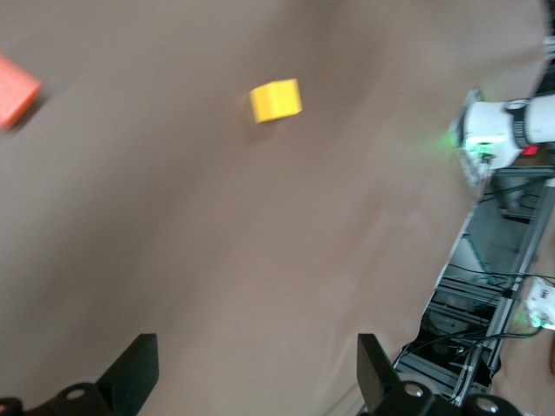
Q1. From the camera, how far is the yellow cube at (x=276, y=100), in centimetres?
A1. 51.0cm.

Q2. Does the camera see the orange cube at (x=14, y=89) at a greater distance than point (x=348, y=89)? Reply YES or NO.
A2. NO.

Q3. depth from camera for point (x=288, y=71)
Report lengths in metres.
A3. 0.570m.

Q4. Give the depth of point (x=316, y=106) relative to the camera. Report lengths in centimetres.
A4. 60.9cm.

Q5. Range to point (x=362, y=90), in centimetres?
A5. 68.0cm.

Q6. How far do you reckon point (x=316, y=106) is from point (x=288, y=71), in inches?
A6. 3.2in.

